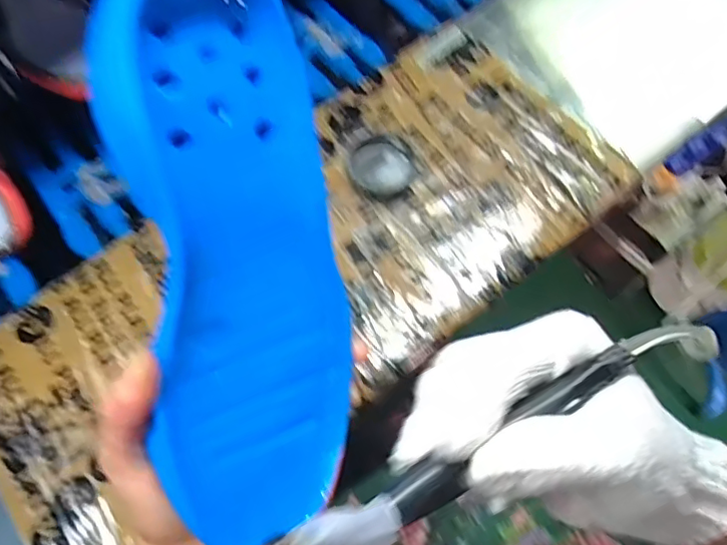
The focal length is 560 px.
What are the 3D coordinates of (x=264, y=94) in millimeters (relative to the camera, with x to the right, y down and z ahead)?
(-43, -77, 241)

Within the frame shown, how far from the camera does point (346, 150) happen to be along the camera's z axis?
509 mm

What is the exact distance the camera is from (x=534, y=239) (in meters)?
0.480

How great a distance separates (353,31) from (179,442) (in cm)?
50.8

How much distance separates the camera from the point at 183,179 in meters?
0.228

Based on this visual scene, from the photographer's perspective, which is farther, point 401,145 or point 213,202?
point 401,145

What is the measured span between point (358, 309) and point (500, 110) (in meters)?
0.237

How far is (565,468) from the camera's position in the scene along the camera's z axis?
0.637 ft

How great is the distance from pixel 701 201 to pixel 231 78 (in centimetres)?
50.2

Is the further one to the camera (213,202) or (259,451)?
(259,451)

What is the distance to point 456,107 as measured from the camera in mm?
525

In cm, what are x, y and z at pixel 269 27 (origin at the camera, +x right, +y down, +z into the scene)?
(-3.9, -10.1, 23.0)

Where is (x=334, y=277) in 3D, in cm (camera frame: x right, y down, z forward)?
(-1.4, 0.2, 26.8)

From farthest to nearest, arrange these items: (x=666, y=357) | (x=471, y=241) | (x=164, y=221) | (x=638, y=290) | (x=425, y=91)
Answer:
(x=666, y=357) > (x=638, y=290) > (x=425, y=91) > (x=471, y=241) > (x=164, y=221)

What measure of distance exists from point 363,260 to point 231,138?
0.822ft

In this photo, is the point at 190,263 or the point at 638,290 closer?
the point at 190,263

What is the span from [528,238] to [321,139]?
20.9cm

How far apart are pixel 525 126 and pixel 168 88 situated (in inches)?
15.02

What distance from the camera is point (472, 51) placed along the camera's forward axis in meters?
0.551

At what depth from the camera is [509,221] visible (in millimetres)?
487

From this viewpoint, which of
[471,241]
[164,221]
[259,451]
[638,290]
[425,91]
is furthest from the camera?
[638,290]

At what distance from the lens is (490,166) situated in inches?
19.85

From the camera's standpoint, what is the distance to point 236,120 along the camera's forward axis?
0.236 m
